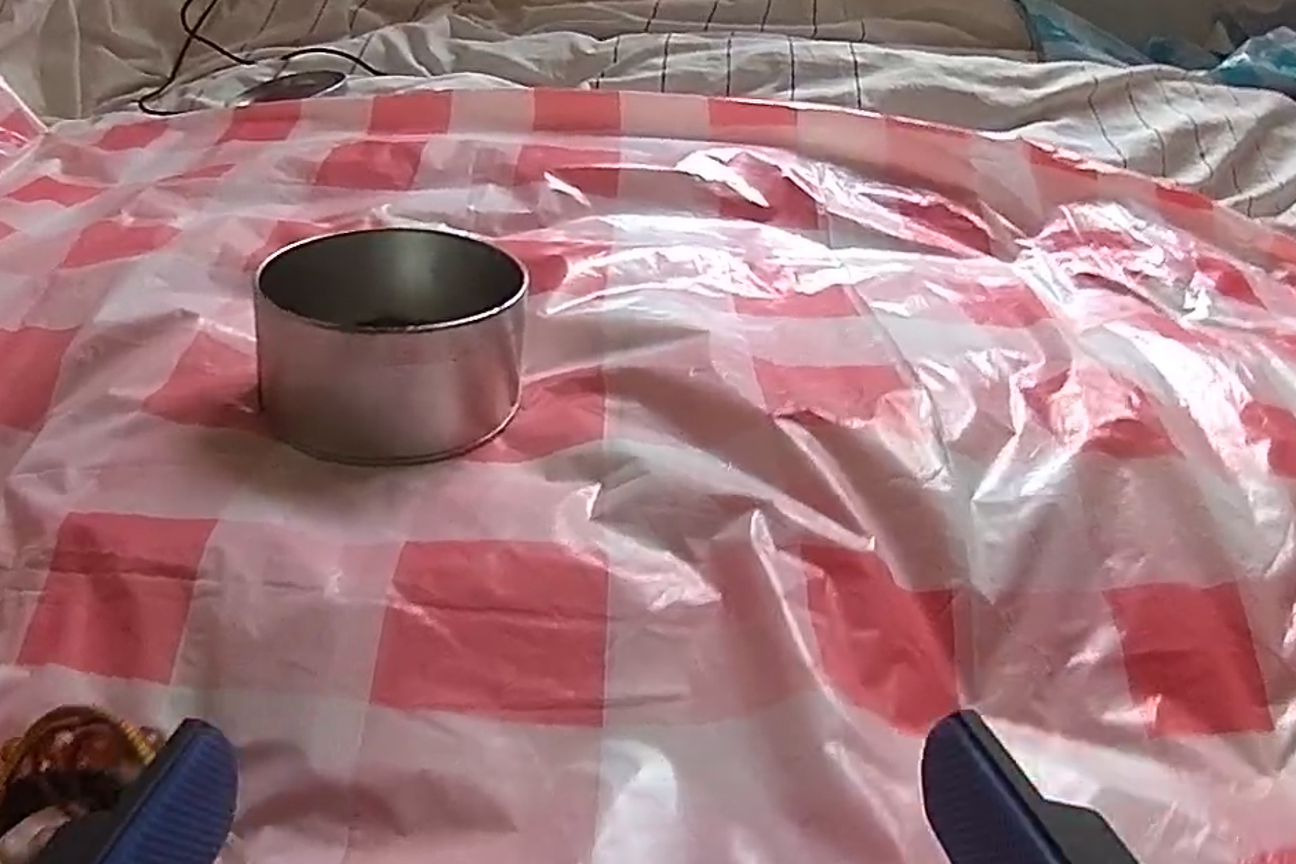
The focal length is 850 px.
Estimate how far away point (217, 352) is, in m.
0.318
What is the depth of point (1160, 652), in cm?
21.2
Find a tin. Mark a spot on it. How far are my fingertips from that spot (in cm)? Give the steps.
Where the fingertips would meet: at (586, 726), depth ≈ 12.9 cm
Tin: at (388, 361), depth ≈ 26.0 cm
Ahead = object depth − fingertip depth = 26.0 − 12.9 = 13.1 cm
Right of the fingertips ≈ -6.1 cm
Down from the fingertips ≈ -7.8 cm
Total distance = √(ahead² + right² + down²) = √(13.1² + (-6.1)² + (-7.8)²) = 16.4 cm
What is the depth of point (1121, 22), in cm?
87.8
